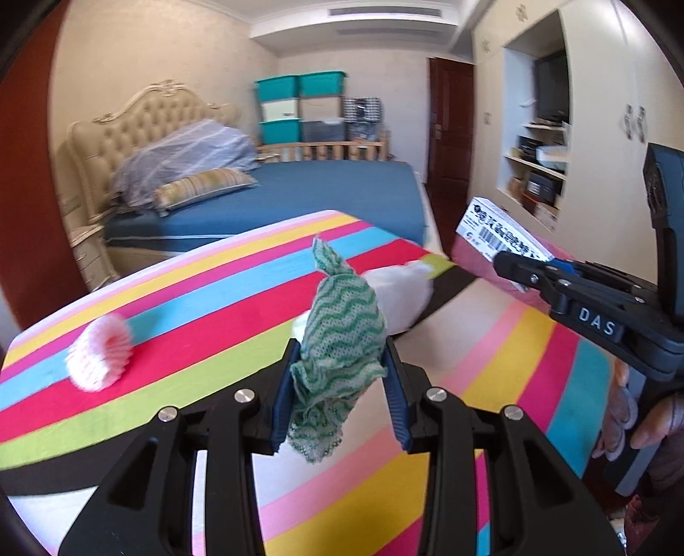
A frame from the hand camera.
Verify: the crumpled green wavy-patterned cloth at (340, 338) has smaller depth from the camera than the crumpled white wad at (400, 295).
yes
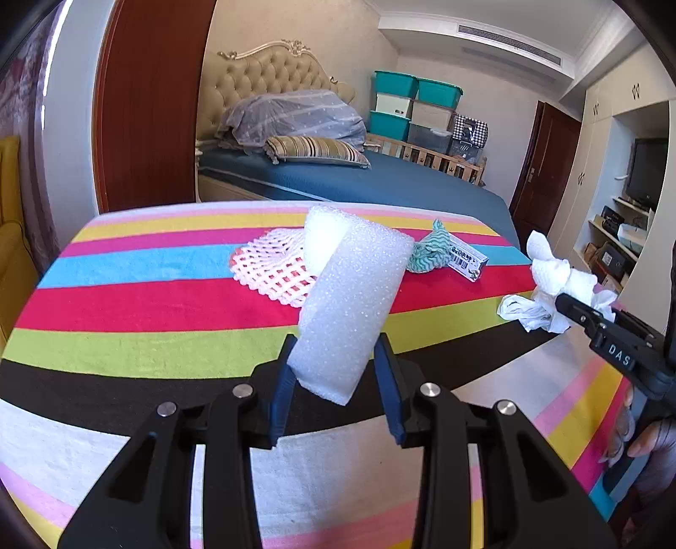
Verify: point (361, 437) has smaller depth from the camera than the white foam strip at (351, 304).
no
